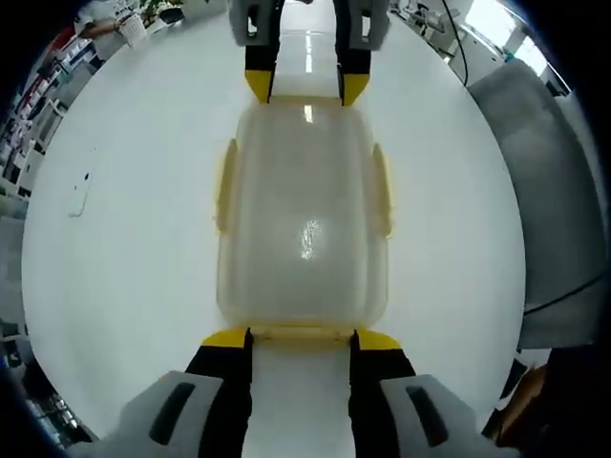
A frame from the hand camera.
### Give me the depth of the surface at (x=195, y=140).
roughly 0.148 m

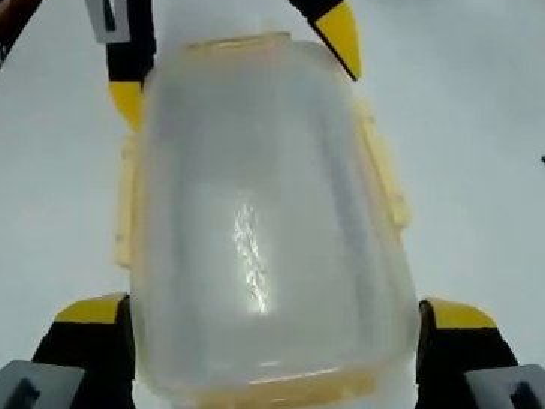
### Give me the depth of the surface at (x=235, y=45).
roughly 0.169 m

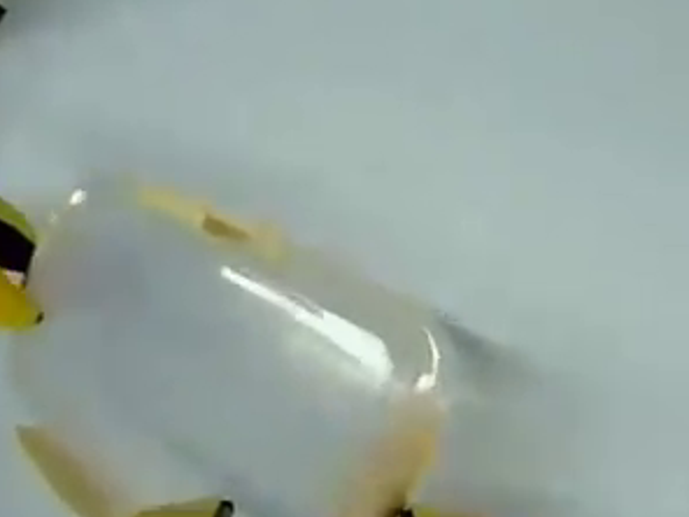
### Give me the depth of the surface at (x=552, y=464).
roughly 0.156 m

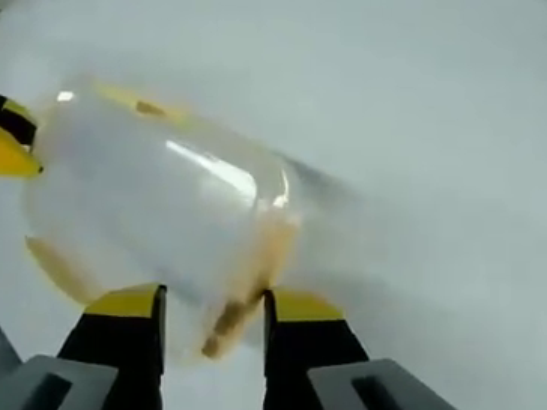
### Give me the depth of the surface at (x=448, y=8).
roughly 0.163 m

